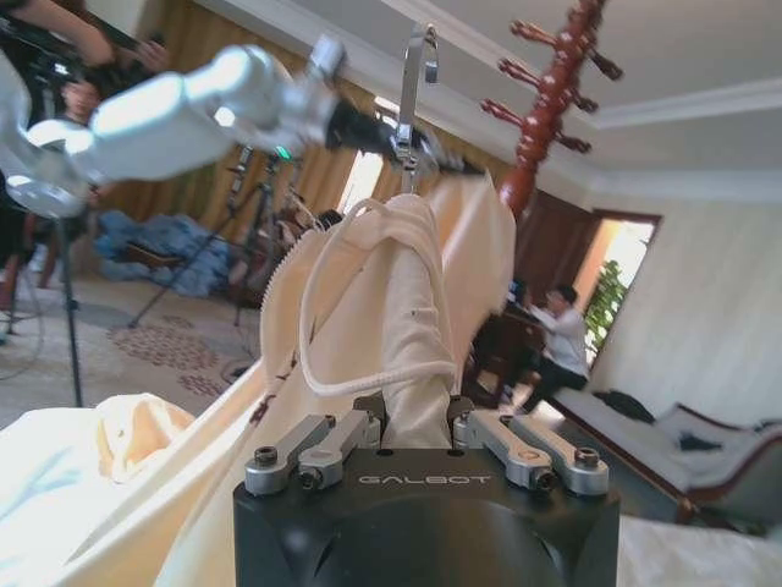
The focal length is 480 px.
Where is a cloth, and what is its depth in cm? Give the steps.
Position in the image: (566, 330)
Opposite edges: (546, 346), (585, 333)
Size in pixels = sqrt((585 - 546)^2 + (346 - 333)^2) = 41 px
Actual size: about 33.4 cm
Depth = focal length * actual size / size in pixels = 480 * 33.4 / 41 = 391.0 cm
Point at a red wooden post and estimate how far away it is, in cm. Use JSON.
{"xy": [574, 43], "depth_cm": 95.6}
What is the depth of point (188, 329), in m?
3.005
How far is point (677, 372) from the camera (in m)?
3.821
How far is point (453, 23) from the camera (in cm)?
355.3
